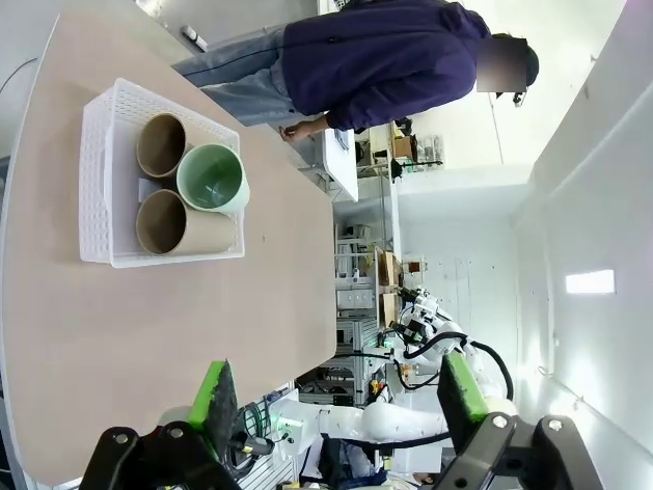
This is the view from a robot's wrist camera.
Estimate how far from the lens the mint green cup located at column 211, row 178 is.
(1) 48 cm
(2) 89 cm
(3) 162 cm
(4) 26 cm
1
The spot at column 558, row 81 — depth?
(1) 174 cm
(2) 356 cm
2
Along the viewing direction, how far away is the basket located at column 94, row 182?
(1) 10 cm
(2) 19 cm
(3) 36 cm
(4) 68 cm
3
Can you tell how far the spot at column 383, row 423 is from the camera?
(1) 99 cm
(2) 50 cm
1
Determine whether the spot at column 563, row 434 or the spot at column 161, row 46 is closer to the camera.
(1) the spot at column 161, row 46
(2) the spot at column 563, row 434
2
